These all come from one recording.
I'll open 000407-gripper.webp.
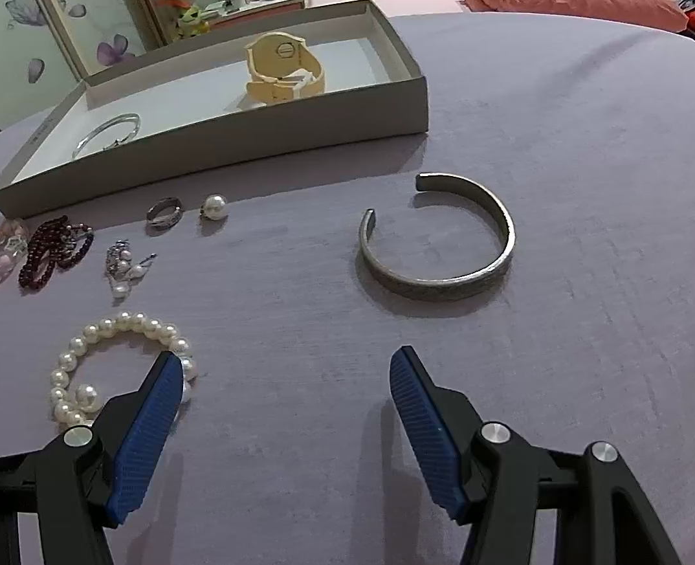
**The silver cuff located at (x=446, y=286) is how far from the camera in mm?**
~145 mm.

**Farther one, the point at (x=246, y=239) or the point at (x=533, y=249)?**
The point at (x=246, y=239).

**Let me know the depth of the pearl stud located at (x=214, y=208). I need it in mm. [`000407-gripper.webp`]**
~190 mm.

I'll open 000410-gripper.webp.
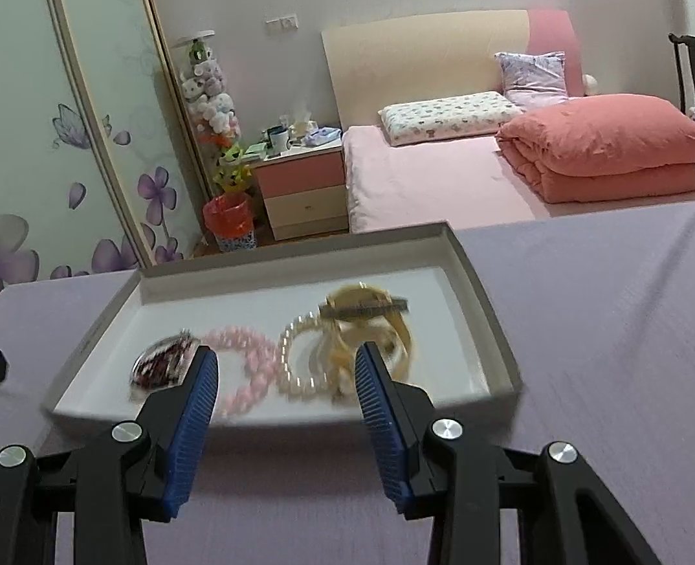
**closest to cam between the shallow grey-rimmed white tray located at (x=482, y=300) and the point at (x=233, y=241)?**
The shallow grey-rimmed white tray located at (x=482, y=300).

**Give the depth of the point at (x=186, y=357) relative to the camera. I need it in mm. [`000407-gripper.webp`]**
~145 mm.

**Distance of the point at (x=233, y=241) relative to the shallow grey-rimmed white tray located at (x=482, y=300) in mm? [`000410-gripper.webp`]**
~1841 mm.

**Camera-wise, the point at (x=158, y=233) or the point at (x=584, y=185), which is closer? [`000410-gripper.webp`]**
The point at (x=584, y=185).

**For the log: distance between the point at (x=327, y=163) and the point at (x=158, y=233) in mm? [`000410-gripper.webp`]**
~872 mm.

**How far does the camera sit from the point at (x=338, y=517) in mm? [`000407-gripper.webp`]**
~108 mm.

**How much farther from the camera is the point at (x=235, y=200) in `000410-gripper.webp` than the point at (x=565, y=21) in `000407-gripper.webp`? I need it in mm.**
1723 mm.

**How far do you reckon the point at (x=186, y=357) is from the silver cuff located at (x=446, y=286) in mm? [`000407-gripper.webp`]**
~103 mm.

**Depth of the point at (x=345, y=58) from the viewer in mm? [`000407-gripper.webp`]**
~295 mm.

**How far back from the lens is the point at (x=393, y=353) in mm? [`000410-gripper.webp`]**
~254 mm.

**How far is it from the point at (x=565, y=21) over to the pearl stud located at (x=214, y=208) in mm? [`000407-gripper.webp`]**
~424 mm.

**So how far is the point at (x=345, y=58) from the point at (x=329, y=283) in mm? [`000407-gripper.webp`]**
~227 mm.

